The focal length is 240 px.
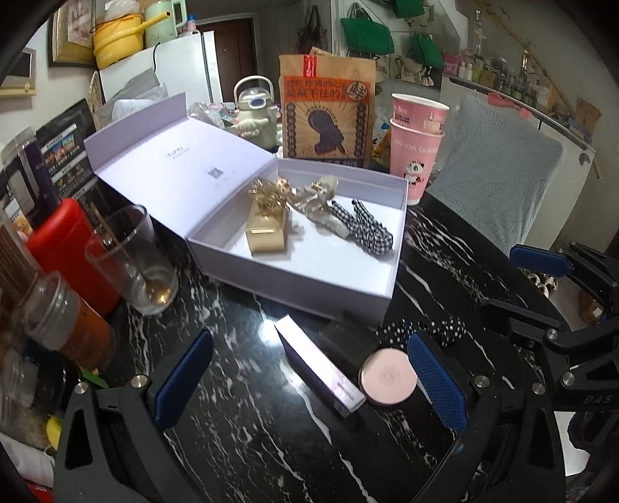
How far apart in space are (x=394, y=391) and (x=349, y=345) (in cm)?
5.5

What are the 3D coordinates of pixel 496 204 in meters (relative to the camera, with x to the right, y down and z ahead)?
(0.647, -0.196, 0.610)

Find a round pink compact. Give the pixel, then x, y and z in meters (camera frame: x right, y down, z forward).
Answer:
[389, 380], at (0.065, 0.097, 0.168)

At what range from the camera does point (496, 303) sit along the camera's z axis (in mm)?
97

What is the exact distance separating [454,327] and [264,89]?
1.962ft

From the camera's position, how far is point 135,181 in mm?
248

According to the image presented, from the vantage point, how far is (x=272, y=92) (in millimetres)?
463

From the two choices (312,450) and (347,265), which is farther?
(347,265)

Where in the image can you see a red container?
(69, 243)

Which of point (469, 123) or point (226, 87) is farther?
point (226, 87)

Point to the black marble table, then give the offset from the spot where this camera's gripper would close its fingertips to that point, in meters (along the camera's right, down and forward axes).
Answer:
[240,425], offset (-0.059, 0.107, 0.033)

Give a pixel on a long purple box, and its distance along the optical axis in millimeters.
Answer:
(320,367), 154 millimeters

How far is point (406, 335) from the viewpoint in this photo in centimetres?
19.5

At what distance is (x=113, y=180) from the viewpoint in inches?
9.24

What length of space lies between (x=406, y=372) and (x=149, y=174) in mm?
382

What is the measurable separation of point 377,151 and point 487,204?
5.023ft

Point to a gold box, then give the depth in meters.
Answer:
(267, 231), 0.273 meters

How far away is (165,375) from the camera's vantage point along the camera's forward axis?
68 millimetres

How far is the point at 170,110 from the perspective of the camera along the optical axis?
12.35 inches

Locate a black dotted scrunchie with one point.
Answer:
(421, 329)

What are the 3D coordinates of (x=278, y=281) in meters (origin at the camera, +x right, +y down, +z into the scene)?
(-0.028, 0.018, 0.223)

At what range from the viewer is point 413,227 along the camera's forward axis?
329 millimetres

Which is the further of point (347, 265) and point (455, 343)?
point (347, 265)
